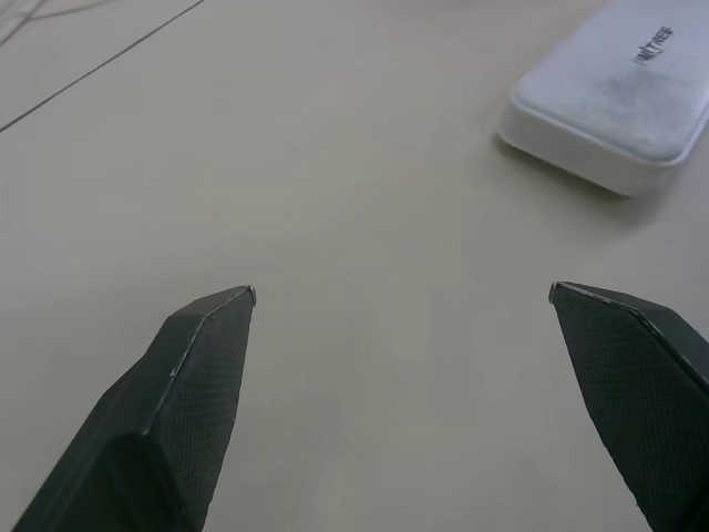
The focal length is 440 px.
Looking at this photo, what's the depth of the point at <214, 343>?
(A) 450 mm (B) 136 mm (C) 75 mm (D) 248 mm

C

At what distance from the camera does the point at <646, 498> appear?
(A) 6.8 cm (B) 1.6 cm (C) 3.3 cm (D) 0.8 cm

A

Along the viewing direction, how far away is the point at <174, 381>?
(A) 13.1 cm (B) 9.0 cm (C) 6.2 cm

C

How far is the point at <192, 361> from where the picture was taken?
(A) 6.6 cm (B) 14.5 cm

A

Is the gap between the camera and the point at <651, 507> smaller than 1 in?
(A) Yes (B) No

B

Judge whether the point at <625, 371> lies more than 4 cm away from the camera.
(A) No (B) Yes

B

